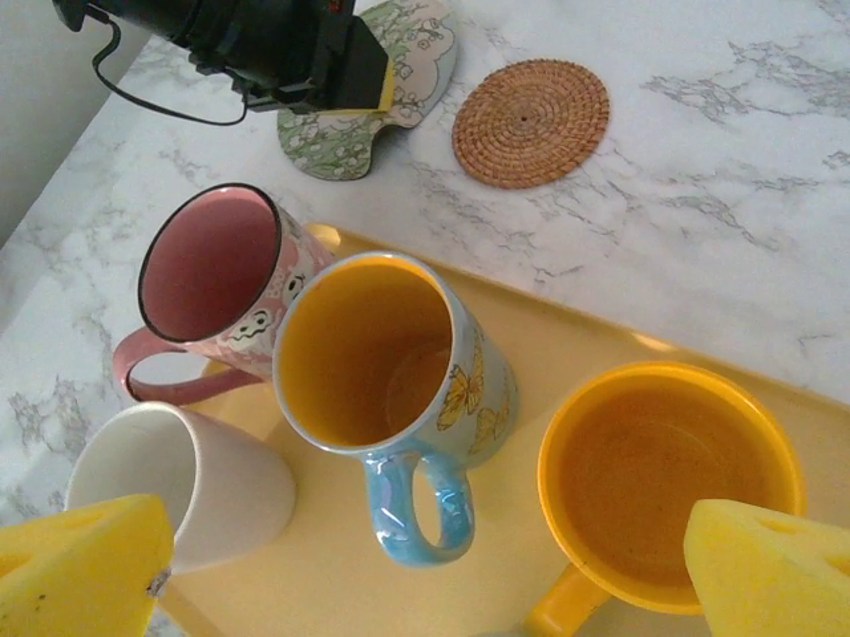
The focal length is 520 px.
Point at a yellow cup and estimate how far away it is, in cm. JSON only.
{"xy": [664, 478], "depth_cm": 25.1}
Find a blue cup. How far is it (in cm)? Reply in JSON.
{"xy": [379, 352], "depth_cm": 29.5}
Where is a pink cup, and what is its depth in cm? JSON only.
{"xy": [213, 266], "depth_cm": 29.1}
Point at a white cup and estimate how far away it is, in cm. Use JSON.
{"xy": [199, 485], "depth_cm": 23.2}
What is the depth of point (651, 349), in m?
0.276
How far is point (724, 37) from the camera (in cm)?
33.3
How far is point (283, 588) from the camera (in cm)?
30.6
